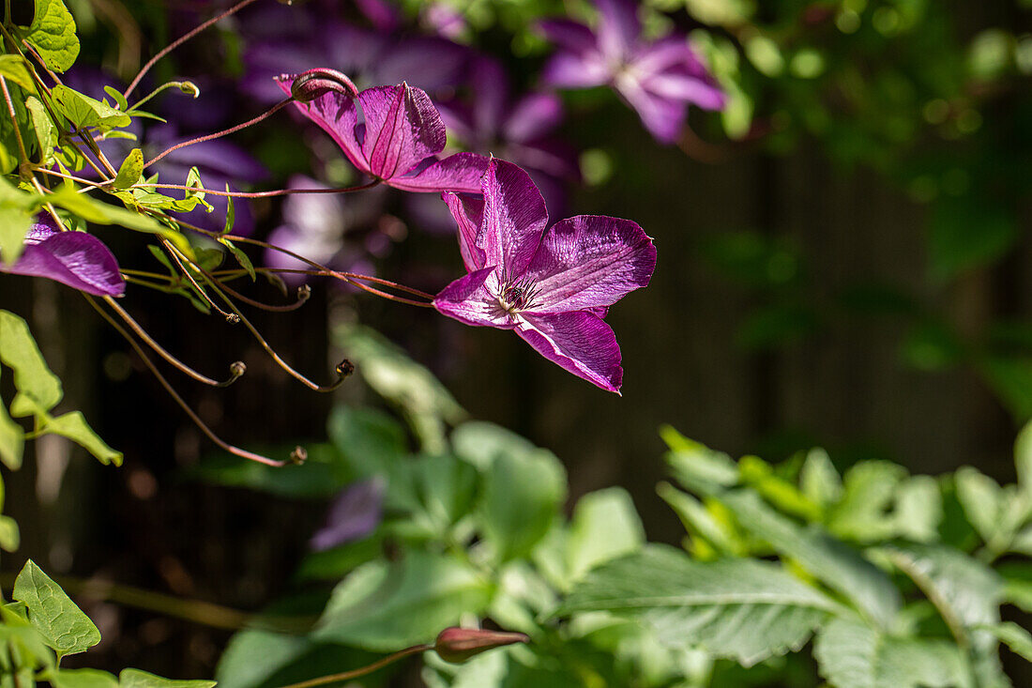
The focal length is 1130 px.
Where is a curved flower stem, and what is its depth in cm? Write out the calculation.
Pixel: (256, 193)
Endpoints: (130, 187), (378, 183)
Apparent size = √((378 - 130)² + (187 - 183)²) = 248 px
Real size ≈ 6.2 cm
Distance = focal length · real size / apparent size = 1130 · 6.2 / 248 = 28.2 cm
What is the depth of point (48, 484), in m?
0.544
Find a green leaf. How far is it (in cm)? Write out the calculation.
Pixel: (707, 602)
Endpoints: (577, 585), (842, 609)
Apparent size = √((842 - 577)² + (609 - 585)²) = 266 px
Real size ≈ 9.9 cm
Distance = focal length · real size / apparent size = 1130 · 9.9 / 266 = 42.1 cm
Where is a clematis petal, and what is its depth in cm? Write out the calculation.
Pixel: (589, 264)
Endpoints: (535, 282), (651, 242)
Apparent size = √((651 - 535)² + (282 - 242)²) = 123 px
Real size ≈ 3.2 cm
Distance = focal length · real size / apparent size = 1130 · 3.2 / 123 = 29.4 cm
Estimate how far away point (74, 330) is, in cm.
55.9
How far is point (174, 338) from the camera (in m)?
0.579
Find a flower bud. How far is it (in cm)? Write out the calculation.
Pixel: (472, 643)
Endpoints: (433, 648), (528, 637)
Apparent size = √((528 - 433)² + (648 - 637)²) = 96 px
Real size ≈ 2.8 cm
Distance = focal length · real size / apparent size = 1130 · 2.8 / 96 = 33.0 cm
